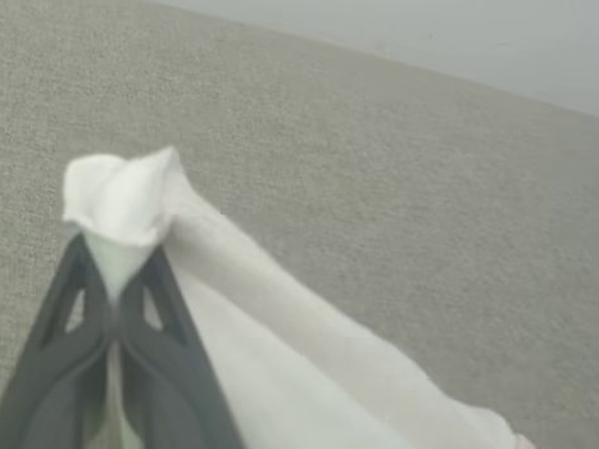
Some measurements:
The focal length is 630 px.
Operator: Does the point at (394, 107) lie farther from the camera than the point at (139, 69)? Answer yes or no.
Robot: Yes
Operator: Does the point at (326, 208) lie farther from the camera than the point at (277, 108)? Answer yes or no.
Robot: No
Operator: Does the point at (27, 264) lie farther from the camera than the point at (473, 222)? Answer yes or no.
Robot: No
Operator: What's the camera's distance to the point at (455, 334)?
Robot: Around 23.1 centimeters
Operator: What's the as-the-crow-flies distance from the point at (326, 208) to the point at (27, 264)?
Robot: Around 12.1 centimeters
